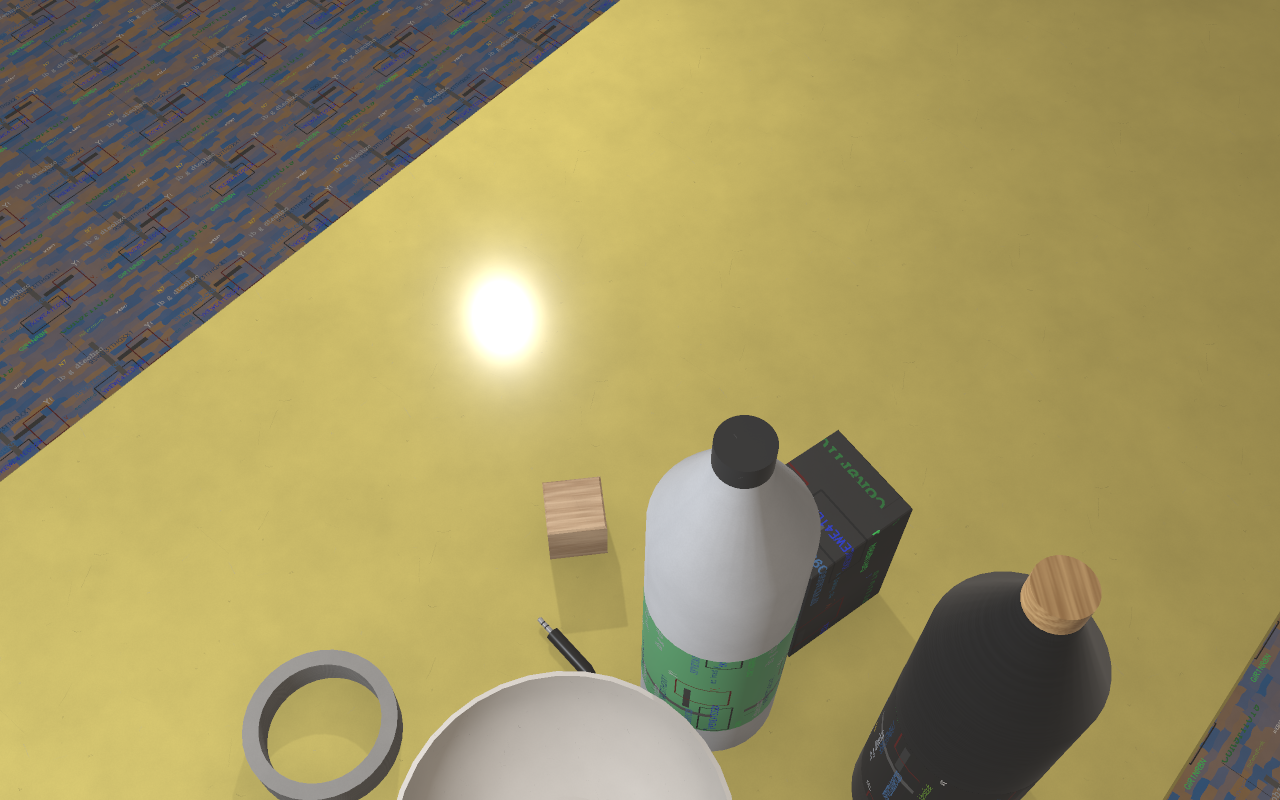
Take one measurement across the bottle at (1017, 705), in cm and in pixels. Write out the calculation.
Actual size ≈ 8.3 cm
Edges: (912, 652), (1078, 737)
Size in pixels = √((1078 − 912)² + (737 − 652)²) = 186 px
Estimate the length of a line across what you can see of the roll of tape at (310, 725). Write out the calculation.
Actual size ≈ 9.9 cm
Edges: (243, 725), (402, 725)
Size in pixels = 402 − 243 = 159 px
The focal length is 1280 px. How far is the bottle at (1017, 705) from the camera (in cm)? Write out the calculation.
Distance = focal length × actual size ÷ size in pixels = 1280 × 8.3 ÷ 186 = 57.1 cm
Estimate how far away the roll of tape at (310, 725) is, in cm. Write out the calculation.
Distance = focal length × actual size ÷ size in pixels = 1280 × 9.9 ÷ 159 = 79.7 cm
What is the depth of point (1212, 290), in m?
1.023
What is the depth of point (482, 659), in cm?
85.0
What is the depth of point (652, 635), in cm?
71.7
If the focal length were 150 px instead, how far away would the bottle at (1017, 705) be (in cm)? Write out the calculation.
Distance = focal length × actual size ÷ size in pixels = 150 × 8.3 ÷ 186 = 6.7 cm
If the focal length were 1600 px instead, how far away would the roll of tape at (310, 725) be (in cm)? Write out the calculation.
Distance = focal length × actual size ÷ size in pixels = 1600 × 9.9 ÷ 159 = 99.6 cm
